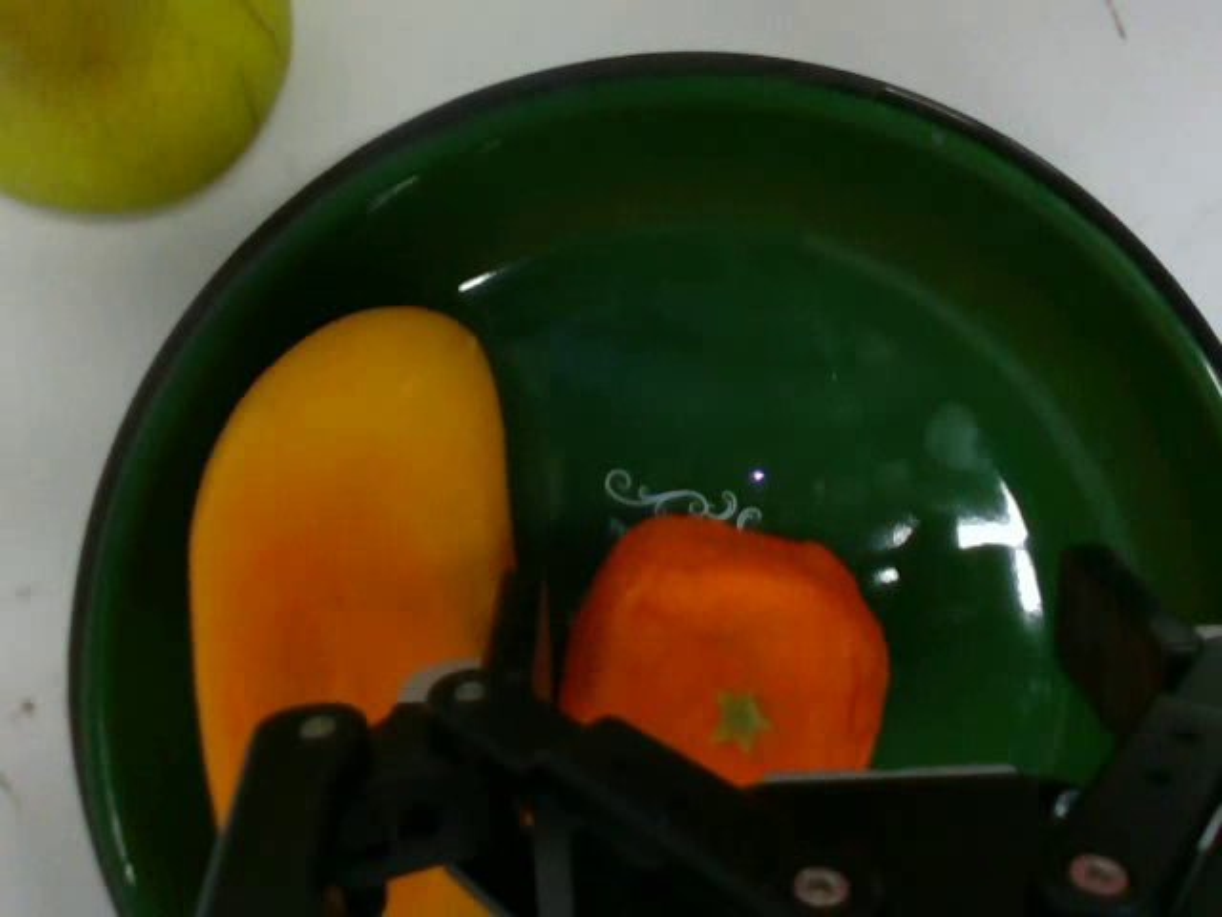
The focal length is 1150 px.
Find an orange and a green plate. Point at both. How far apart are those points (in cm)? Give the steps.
Orange: pixel (726, 658), depth ≈ 18.3 cm
Green plate: pixel (1070, 251), depth ≈ 20.9 cm
Difference in the image plane ≈ 9.4 cm
Depth difference = 20.9 − 18.3 = 2.6 cm
Straight-line distance = √(difference in the image plane² + depth difference²) = √(9.4² + 2.6²) = 9.8 cm
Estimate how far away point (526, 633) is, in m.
0.157
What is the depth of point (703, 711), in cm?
18.1
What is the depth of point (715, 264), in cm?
22.9
